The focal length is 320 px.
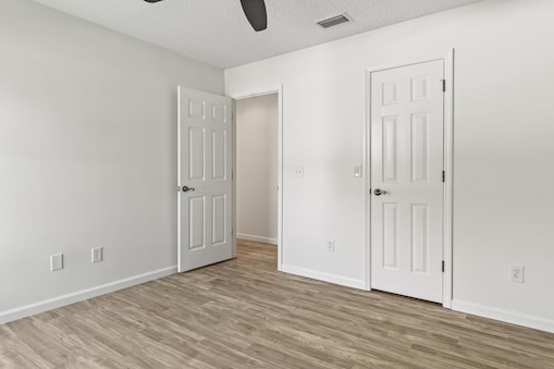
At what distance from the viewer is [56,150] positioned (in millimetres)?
2762

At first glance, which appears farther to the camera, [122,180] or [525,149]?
[122,180]

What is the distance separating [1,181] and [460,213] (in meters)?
3.66

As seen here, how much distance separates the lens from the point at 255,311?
2.71 m

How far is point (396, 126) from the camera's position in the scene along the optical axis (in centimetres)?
297

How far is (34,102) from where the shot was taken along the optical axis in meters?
2.62

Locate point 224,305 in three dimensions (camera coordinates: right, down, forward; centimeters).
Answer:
(-45, 105, 284)

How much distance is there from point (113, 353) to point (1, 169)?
1.64 m

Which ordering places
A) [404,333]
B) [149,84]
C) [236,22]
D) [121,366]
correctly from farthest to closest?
[149,84], [236,22], [404,333], [121,366]

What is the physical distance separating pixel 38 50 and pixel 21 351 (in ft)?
7.46

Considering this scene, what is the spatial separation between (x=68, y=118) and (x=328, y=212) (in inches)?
104

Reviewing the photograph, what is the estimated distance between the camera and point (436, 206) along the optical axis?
2776mm

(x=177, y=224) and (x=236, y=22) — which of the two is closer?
(x=236, y=22)

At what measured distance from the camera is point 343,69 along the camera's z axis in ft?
10.7

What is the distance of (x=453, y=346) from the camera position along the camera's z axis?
216 cm

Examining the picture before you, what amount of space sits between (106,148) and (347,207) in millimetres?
2457

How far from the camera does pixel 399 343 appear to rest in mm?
2207

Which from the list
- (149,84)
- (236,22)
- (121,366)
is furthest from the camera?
(149,84)

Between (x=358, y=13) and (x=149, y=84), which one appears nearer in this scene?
(x=358, y=13)

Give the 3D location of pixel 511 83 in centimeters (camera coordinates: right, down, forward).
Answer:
(181, -78, 241)

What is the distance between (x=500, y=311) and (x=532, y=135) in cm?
138

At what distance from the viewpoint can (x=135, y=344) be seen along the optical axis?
2.22m

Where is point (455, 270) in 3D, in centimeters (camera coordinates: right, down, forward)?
(150, 72, 270)
